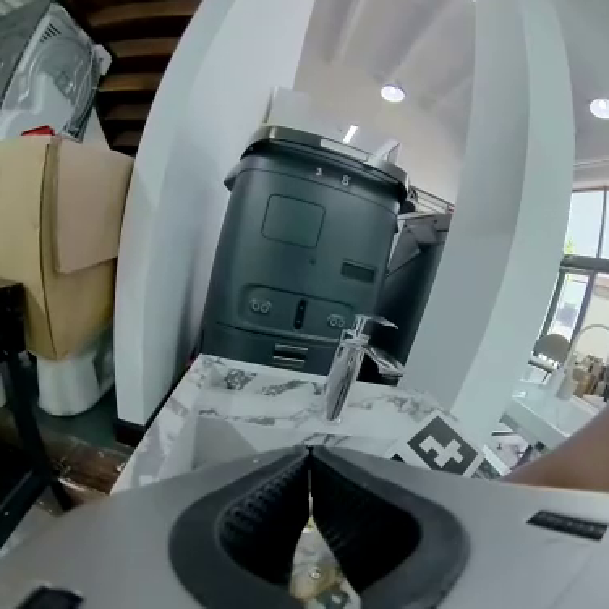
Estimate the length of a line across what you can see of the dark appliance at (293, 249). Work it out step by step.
True size ~ 52.1 cm
Endpoints: (218, 235), (387, 267)
Size in the image = sqrt((387 - 218)**2 + (267 - 235)**2) = 172 px
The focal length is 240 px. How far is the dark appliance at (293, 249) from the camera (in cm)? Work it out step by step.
Depth = focal length * true size / size in the image = 240 * 52.1 / 172 = 72.7 cm
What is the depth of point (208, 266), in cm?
109.6
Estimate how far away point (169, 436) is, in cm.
20.5
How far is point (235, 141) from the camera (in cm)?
94.1
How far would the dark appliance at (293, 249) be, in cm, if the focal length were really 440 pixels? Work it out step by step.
Depth = focal length * true size / size in the image = 440 * 52.1 / 172 = 133.3 cm
